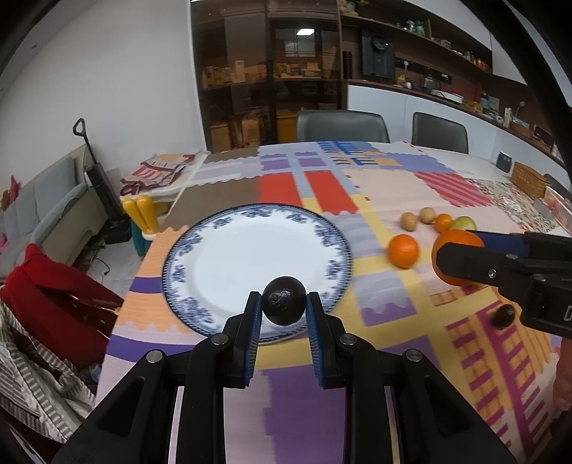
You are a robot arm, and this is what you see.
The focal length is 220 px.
The estimated depth of the small dark round fruit at [283, 300] from the camera is 11.2 cm.
Ranking the spot at [275, 262] and the spot at [191, 125] by depth, the farther comes out as the spot at [191, 125].
Between the blue-patterned white plate at [221, 256] and the spot at [282, 316], the one that lies farther from the camera is the blue-patterned white plate at [221, 256].
